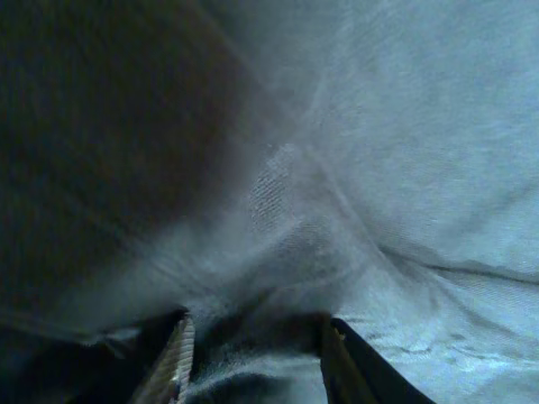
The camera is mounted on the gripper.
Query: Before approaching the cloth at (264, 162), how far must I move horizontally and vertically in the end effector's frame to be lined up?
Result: right: 2mm, up: 42mm
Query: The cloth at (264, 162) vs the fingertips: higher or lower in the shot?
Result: higher
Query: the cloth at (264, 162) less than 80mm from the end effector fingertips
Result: yes
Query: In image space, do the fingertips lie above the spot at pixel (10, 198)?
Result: no
